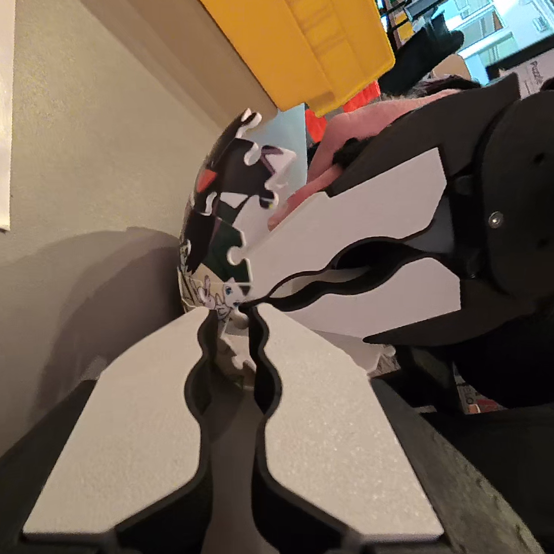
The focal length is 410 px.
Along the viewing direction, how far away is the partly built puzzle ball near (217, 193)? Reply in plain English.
0.134 meters from the camera.
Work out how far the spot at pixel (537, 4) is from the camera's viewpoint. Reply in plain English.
That's 5.807 meters.
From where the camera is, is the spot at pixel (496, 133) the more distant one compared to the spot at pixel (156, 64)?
nope
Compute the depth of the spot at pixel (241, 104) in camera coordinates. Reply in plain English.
The depth is 0.333 meters.
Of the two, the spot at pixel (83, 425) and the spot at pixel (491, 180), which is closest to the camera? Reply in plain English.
The spot at pixel (83, 425) is closest.
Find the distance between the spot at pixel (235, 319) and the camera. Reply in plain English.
Looks like 0.141 meters.
